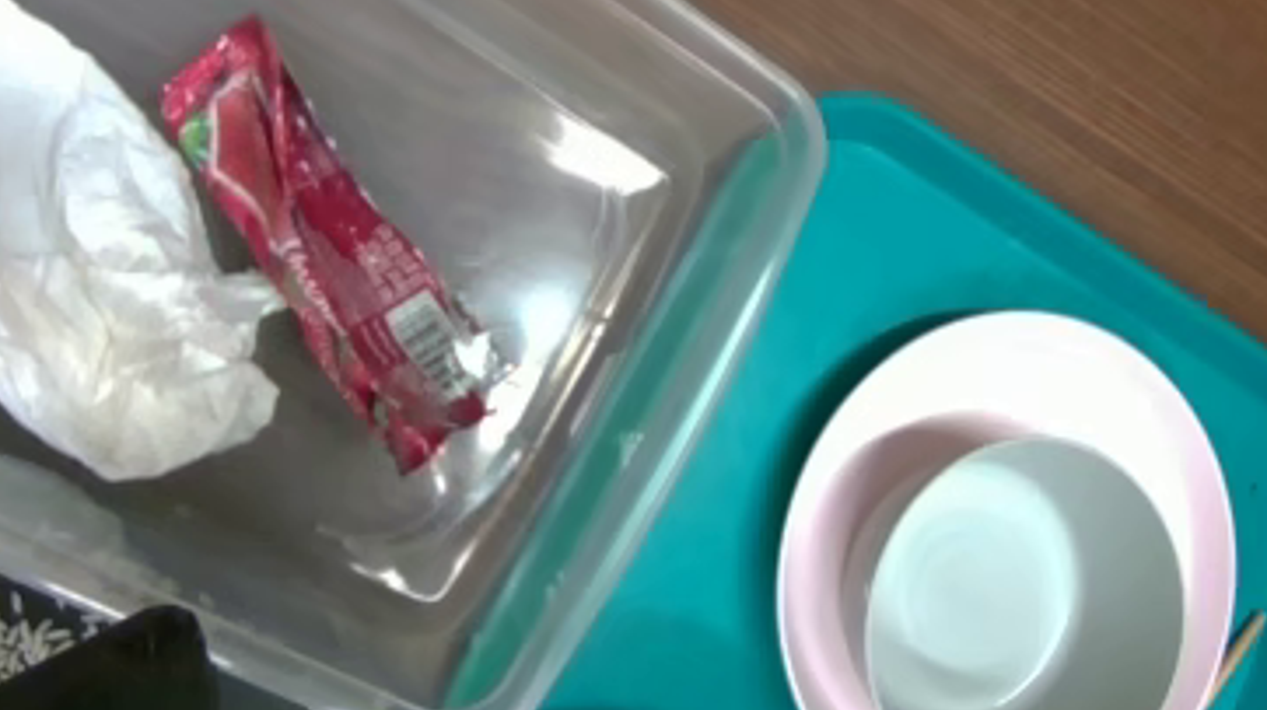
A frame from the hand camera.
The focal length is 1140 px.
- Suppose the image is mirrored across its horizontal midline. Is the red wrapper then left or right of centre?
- Left.
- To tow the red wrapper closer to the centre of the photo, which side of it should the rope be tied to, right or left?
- Right.
